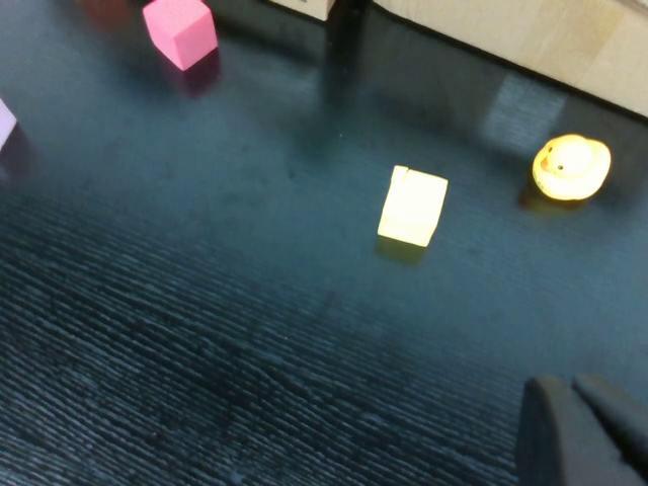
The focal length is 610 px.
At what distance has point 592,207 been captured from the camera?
1.432 ft

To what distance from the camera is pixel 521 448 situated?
0.117 metres

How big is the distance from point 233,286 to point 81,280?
0.322 ft

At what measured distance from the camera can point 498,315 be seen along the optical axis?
404 millimetres

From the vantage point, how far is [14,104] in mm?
446

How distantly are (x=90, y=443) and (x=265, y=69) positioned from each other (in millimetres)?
288

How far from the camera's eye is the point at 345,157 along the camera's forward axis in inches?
17.45

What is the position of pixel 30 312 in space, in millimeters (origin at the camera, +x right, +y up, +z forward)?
(-185, -36, 394)

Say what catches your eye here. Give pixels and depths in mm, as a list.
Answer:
- yellow cube (412, 207): 388 mm

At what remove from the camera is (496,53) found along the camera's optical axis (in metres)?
0.479

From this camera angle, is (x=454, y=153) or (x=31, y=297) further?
(x=454, y=153)

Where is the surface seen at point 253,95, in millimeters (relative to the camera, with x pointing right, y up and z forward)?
(-51, 120, 458)

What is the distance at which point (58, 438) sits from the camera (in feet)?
1.204

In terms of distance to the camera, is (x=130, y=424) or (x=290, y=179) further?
(x=290, y=179)

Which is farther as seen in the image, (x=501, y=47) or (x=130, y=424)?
(x=501, y=47)

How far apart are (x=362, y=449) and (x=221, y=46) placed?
0.312 m

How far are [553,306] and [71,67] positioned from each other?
1.256 ft

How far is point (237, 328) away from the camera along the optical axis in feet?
1.293
